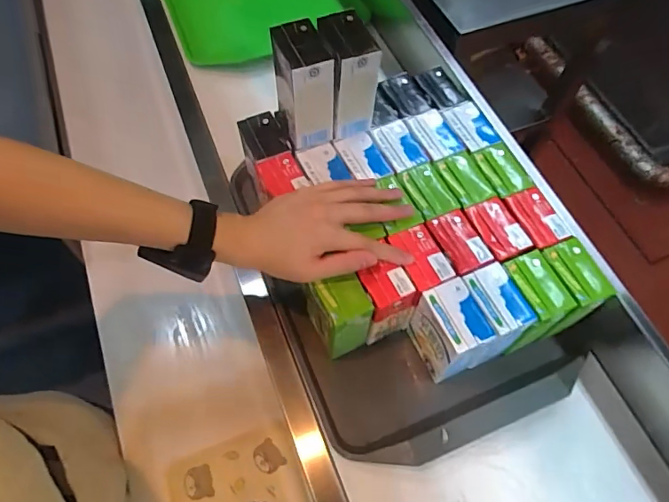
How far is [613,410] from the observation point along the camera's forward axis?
0.509m

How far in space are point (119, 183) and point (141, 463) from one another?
0.345 meters

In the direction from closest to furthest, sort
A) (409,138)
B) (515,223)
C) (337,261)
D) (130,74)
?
1. (337,261)
2. (515,223)
3. (409,138)
4. (130,74)

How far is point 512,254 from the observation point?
0.461m

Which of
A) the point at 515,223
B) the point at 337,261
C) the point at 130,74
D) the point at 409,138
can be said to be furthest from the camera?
the point at 130,74

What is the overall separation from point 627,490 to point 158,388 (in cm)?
51.5

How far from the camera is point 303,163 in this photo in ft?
1.649

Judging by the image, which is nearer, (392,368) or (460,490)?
(460,490)

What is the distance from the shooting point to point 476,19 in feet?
2.315

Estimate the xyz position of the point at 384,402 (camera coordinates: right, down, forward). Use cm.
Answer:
(5.0, 15.2, 49.8)

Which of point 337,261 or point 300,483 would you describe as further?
point 300,483

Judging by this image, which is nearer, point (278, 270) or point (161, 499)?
point (278, 270)

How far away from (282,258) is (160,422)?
0.987 ft

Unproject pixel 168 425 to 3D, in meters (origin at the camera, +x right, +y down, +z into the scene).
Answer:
(-0.197, 0.206, 0.585)

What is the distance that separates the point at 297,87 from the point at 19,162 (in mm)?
229

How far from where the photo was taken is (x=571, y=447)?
0.481m

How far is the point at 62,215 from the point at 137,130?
907 mm

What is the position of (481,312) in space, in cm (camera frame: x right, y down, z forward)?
(12.9, 5.4, 43.5)

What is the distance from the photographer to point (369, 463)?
463 millimetres

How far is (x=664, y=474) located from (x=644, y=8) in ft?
4.285

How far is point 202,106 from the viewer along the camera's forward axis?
0.686 metres

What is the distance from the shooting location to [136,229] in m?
0.406

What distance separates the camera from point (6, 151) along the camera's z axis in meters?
0.359
